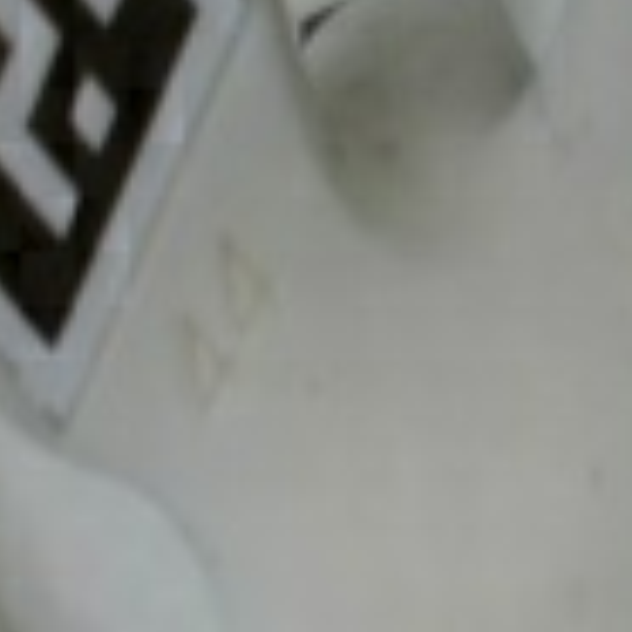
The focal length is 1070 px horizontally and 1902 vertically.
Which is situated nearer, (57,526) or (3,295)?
(3,295)

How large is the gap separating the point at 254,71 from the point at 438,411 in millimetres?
21

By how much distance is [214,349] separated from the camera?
0.084 m

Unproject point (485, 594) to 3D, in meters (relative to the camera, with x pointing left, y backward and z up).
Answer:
(-0.014, -0.089, -0.013)

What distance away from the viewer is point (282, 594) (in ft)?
0.289

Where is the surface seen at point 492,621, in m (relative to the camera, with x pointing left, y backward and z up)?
(-0.015, -0.089, -0.014)

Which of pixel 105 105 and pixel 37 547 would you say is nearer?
pixel 105 105

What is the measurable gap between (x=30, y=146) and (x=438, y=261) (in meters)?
0.031

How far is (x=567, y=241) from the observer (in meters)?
0.083

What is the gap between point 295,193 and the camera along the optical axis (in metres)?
0.082

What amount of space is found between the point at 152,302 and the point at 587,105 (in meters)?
0.034

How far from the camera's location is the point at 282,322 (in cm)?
8.3

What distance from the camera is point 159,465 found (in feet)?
0.281

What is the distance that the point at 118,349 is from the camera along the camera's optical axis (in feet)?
0.274

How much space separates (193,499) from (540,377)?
28 mm

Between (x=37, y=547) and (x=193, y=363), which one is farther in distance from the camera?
(x=37, y=547)

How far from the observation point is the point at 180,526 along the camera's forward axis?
87 mm

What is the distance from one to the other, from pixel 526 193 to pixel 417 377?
12mm

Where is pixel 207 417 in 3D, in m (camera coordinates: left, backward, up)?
(0.009, -0.085, -0.005)

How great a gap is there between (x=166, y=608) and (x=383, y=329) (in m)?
0.134

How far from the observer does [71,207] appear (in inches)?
3.20
